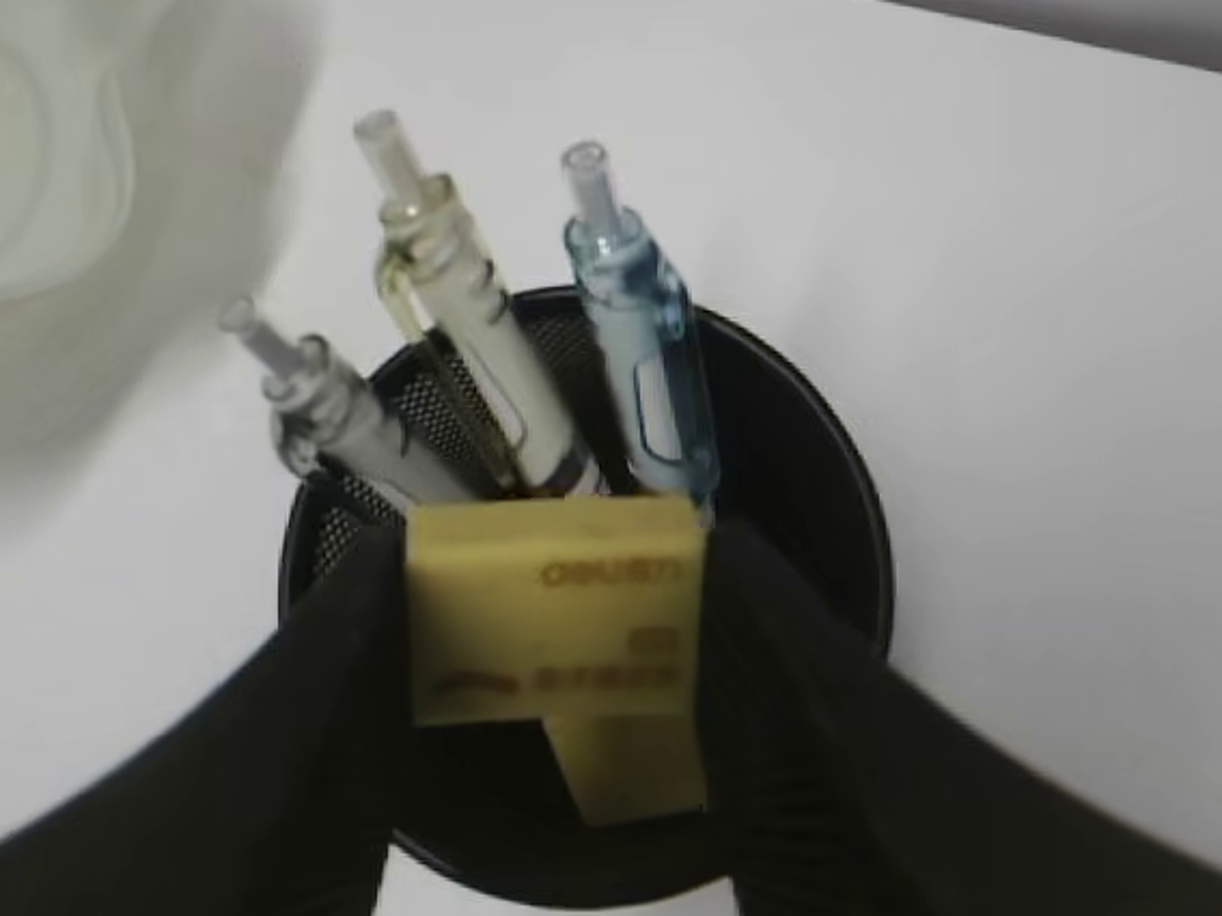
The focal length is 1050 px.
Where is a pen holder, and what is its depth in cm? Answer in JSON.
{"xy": [824, 490], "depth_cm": 15.5}
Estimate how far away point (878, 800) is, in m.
0.069
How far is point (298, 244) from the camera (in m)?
0.263
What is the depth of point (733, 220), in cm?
24.7
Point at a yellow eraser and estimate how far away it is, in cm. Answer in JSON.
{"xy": [561, 664], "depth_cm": 11.4}
